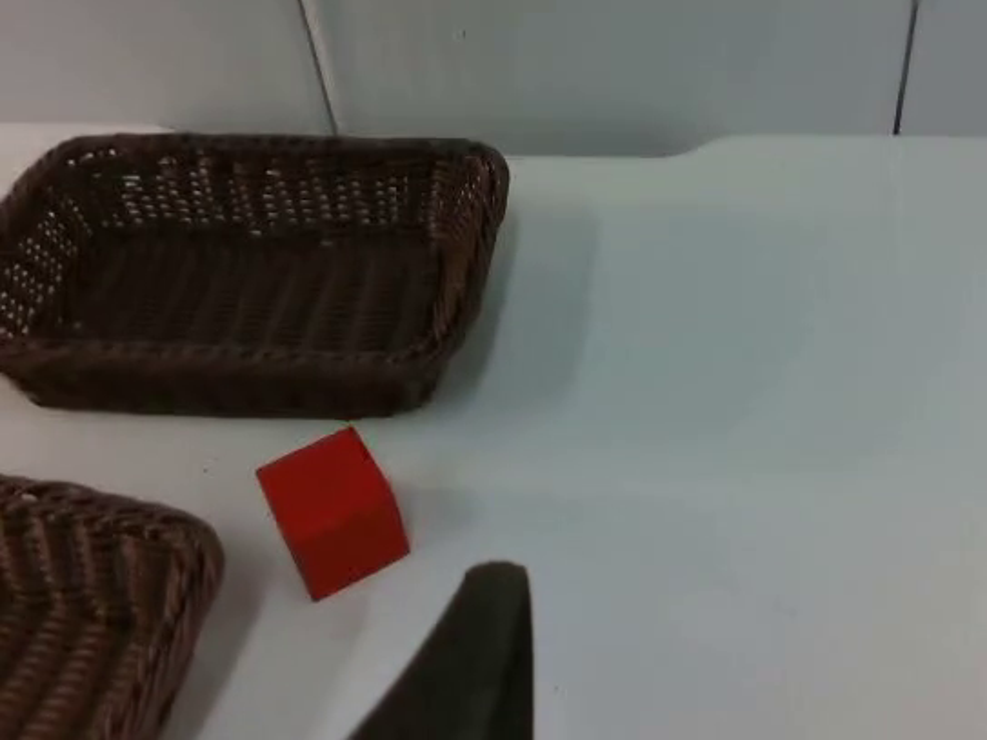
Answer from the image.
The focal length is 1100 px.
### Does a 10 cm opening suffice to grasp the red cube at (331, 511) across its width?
yep

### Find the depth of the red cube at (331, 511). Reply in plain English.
The red cube at (331, 511) is at a depth of 49.1 cm.

